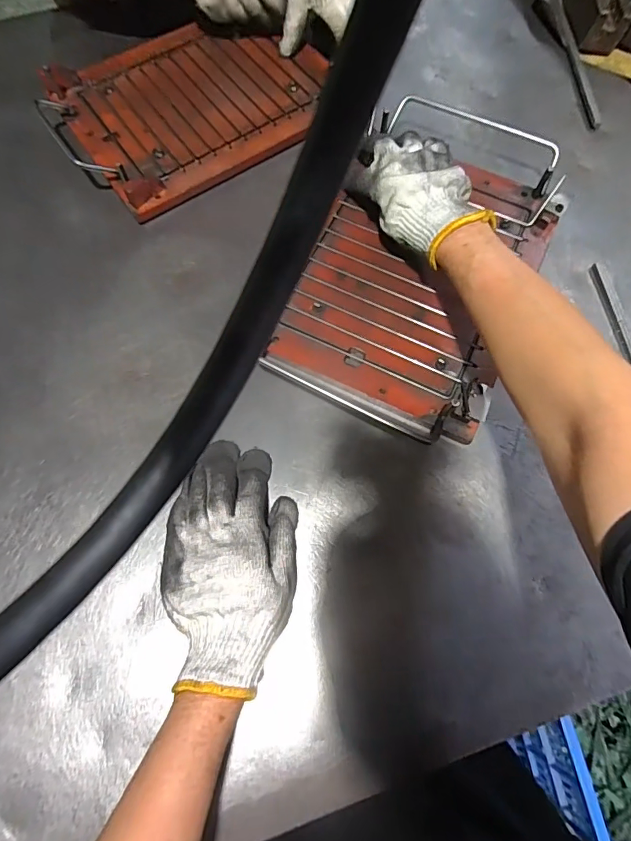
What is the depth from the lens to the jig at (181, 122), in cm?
52.2
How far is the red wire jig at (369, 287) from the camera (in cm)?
44.2
